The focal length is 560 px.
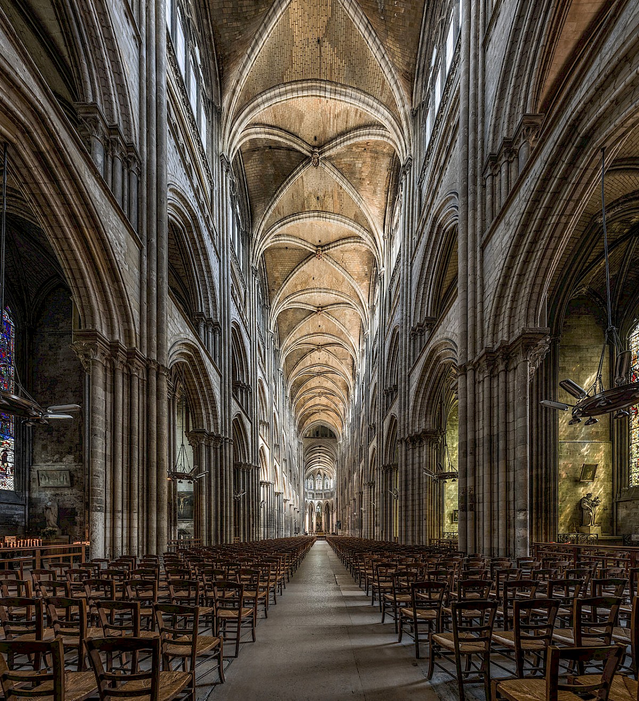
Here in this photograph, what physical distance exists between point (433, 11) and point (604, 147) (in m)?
15.2

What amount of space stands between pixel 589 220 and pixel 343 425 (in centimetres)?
6009

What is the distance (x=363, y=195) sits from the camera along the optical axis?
107 ft

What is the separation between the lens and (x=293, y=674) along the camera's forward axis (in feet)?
18.9

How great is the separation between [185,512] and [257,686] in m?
26.6

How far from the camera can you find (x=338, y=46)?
24125 mm

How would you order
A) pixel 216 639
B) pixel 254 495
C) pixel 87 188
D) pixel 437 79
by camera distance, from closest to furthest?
pixel 216 639
pixel 87 188
pixel 437 79
pixel 254 495

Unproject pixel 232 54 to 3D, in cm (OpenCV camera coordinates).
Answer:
(-361, -1230, 2325)

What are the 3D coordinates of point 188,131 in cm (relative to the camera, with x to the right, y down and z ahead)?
(-427, -715, 1831)

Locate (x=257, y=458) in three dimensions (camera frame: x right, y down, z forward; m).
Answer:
(-3.84, 6.66, 34.69)

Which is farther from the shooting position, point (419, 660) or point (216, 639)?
point (419, 660)

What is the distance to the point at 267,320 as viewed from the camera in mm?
42781

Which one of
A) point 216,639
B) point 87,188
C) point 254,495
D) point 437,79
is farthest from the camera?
point 254,495

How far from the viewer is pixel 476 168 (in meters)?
14.1

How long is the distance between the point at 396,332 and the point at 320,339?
29.1 meters

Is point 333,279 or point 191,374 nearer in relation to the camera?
point 191,374

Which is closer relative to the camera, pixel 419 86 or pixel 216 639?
pixel 216 639

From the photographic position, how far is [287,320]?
51.3m

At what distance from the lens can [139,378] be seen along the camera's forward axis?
516 inches

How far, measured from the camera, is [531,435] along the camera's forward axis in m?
17.9

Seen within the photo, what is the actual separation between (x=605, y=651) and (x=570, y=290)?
55.0 feet

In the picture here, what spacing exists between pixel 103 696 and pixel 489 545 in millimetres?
10347

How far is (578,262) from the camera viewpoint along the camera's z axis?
17781mm
